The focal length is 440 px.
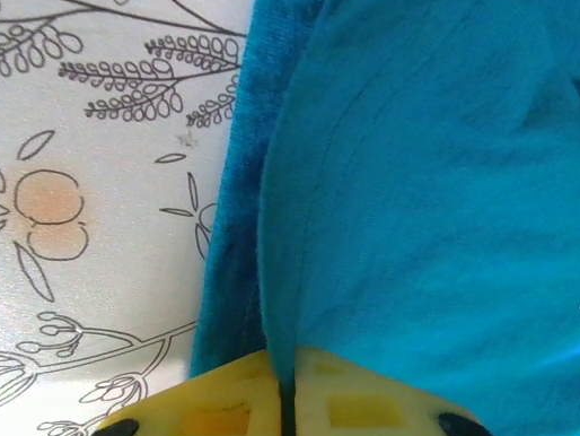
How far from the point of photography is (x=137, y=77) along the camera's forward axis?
0.229 feet

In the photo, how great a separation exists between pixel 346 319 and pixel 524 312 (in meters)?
0.059

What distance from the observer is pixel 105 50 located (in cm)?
6.6

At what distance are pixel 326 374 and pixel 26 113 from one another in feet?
0.215

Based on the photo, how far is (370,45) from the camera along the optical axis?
81 mm

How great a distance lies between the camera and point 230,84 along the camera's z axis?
0.076 metres

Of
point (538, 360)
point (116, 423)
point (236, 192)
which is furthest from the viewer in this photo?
point (538, 360)

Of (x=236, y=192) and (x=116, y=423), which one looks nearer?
(x=116, y=423)

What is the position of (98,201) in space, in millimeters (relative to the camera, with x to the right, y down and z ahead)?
(-34, -3, 76)

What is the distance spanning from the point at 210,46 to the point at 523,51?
0.064 metres

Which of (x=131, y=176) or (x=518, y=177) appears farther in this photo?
(x=518, y=177)

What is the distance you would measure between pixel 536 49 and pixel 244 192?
0.068 m

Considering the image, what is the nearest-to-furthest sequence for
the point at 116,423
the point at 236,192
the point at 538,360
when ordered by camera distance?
1. the point at 116,423
2. the point at 236,192
3. the point at 538,360

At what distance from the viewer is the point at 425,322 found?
0.114 m

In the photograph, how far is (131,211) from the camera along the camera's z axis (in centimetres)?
7.9

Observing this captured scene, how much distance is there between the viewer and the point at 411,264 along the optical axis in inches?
4.13

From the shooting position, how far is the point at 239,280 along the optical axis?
92mm

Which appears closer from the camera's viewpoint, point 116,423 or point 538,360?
point 116,423

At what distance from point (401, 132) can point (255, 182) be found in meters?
0.032

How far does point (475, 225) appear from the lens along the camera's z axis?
107mm

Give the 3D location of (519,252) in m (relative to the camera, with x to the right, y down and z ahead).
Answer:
(0.060, 0.009, 0.116)

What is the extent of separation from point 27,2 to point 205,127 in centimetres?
3.2

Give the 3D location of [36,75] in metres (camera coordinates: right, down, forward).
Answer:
(-0.038, -0.022, 0.064)
